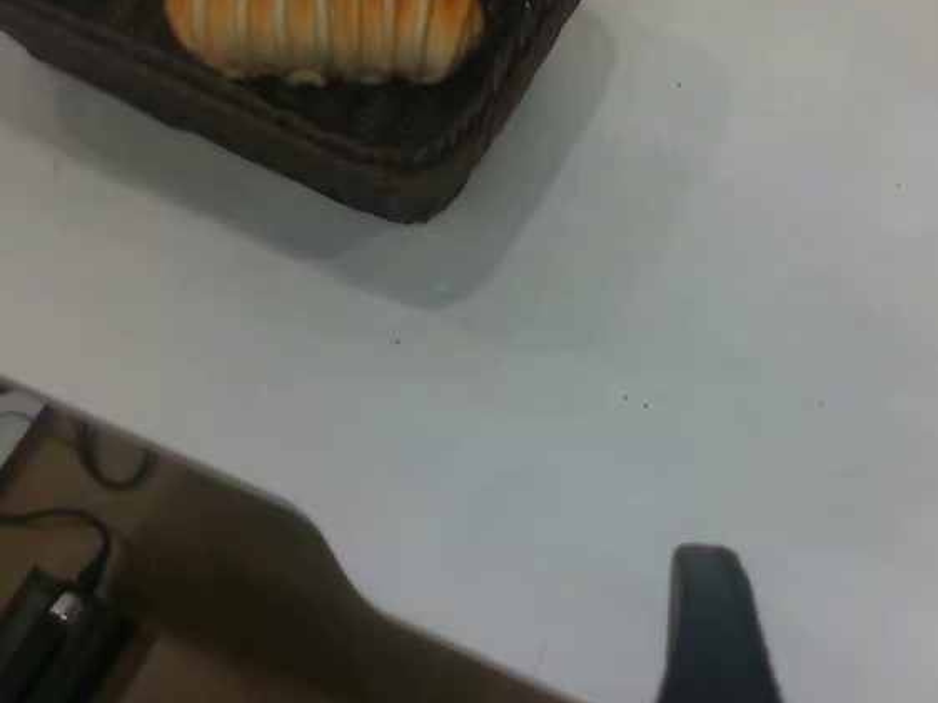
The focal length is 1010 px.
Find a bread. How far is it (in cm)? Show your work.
Location: (302, 19)
Edges: (167, 16), (482, 21)
Span in pixels = √((482 − 167)² + (21 − 16)²) = 315 px
True span ≈ 14.9 cm
Depth = focal length × true span / span in pixels = 1010 × 14.9 / 315 = 47.8 cm
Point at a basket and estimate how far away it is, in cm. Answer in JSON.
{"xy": [418, 149], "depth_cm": 39.0}
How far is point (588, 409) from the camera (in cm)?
45.3
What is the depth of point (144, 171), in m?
0.502
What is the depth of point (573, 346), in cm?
46.6
